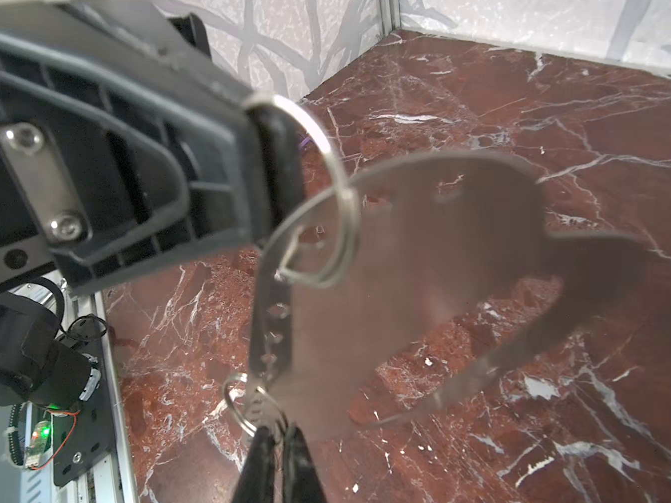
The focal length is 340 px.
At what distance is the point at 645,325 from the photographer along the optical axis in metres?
0.307

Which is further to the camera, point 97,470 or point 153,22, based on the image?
point 97,470

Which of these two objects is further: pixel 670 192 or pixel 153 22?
pixel 670 192

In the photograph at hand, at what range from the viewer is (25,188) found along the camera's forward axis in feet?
0.230

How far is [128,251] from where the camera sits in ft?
0.227

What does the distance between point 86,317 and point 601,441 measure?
1.821 feet

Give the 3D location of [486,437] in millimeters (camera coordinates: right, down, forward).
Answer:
(109, 131, 280)

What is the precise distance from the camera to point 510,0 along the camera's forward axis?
565 mm

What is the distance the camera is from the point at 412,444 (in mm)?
285

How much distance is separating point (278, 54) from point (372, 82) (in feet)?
0.633

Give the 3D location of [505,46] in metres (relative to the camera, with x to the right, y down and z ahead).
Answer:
(0.250, -0.292, 0.570)

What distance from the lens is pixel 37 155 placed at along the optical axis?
6.9 cm

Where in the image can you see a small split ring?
(229, 402)

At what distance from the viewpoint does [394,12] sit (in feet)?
2.358

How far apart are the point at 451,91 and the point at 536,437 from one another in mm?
436

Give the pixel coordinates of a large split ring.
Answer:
(346, 200)

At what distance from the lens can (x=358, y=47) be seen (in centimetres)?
73.9

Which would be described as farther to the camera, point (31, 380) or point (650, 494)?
point (31, 380)

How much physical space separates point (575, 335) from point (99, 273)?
344 mm
